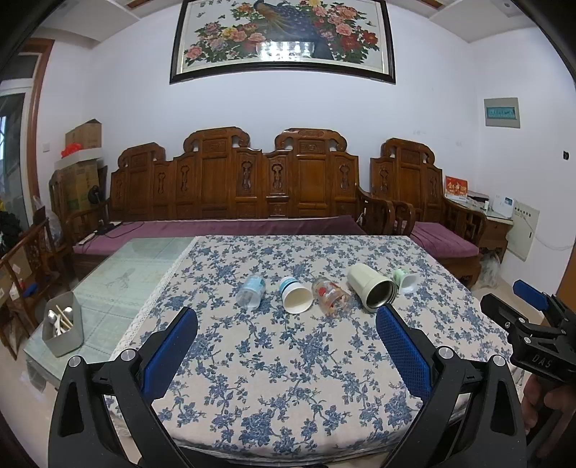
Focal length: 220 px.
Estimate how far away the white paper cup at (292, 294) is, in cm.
50.6
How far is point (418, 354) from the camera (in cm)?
7.0
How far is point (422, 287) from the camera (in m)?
0.588
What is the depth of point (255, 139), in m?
1.488
